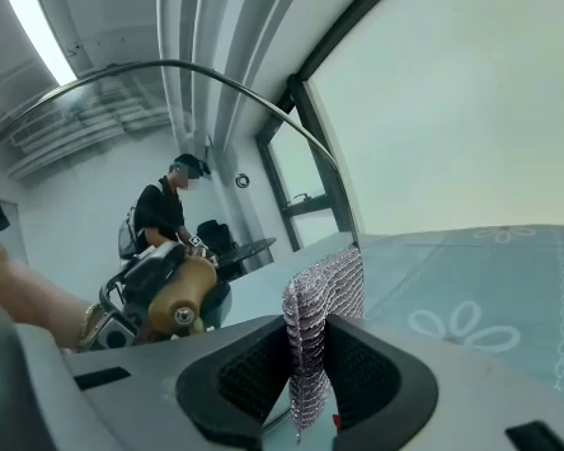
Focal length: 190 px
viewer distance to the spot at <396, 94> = 66 cm
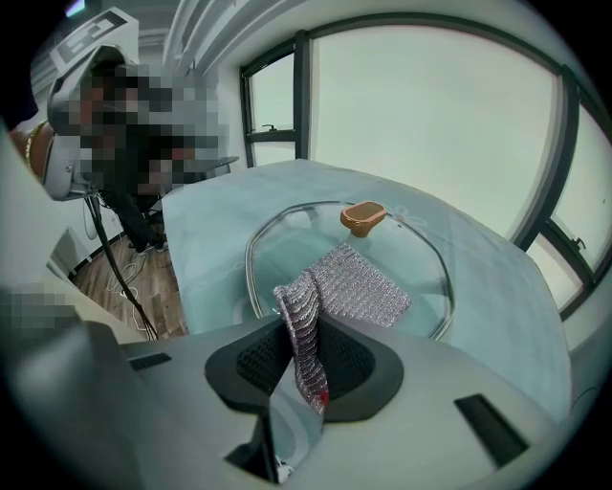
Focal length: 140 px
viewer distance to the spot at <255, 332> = 7 cm
